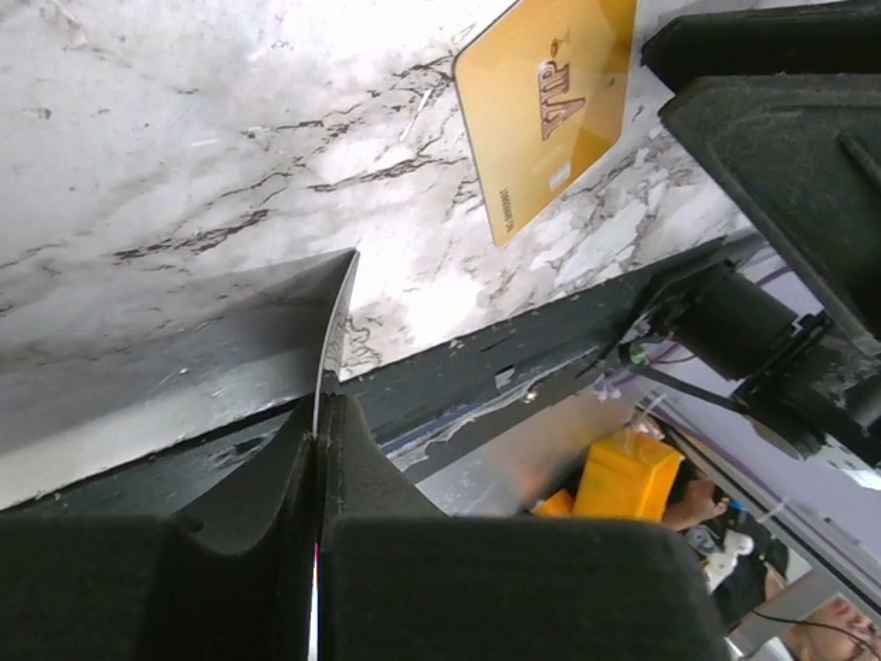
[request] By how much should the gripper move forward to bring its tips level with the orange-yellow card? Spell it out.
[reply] six centimetres
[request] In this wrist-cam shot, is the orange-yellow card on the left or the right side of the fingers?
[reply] right
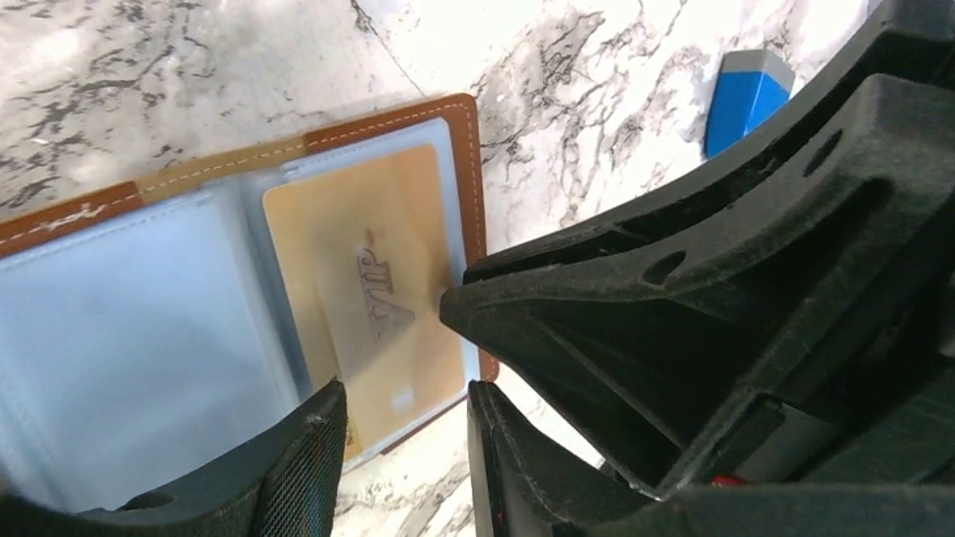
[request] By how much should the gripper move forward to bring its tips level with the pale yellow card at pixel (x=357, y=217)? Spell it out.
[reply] four centimetres
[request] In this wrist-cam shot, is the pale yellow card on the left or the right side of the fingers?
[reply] left
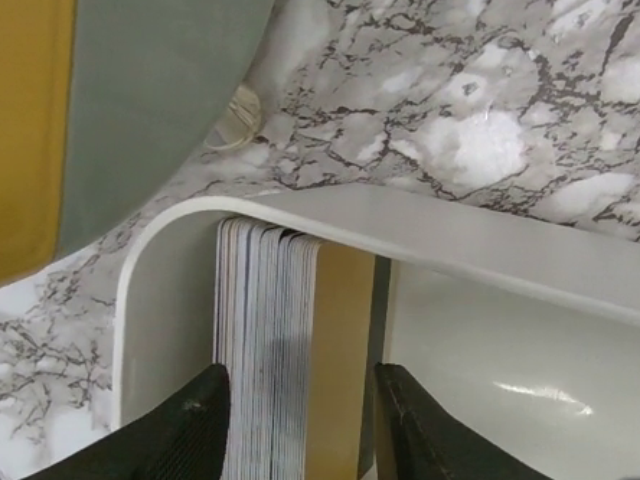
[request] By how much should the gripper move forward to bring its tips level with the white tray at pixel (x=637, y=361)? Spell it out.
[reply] two centimetres
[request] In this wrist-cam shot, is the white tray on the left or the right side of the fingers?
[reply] right
